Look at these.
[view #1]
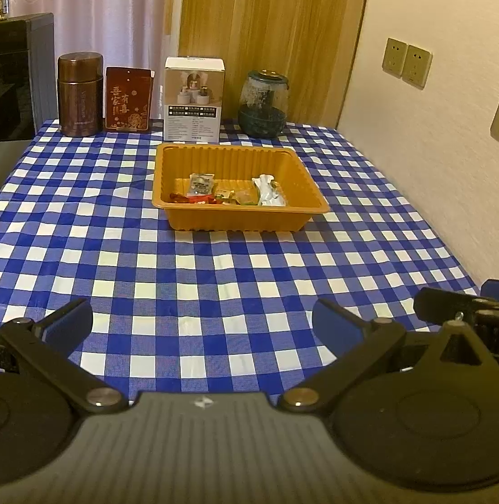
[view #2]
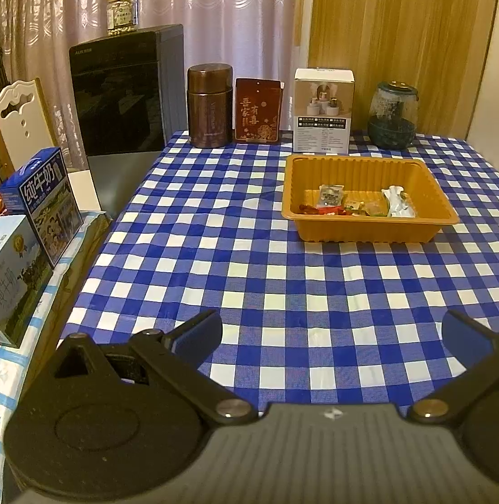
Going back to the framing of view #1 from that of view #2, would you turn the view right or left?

Right.

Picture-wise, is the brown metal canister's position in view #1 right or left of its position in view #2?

Left.

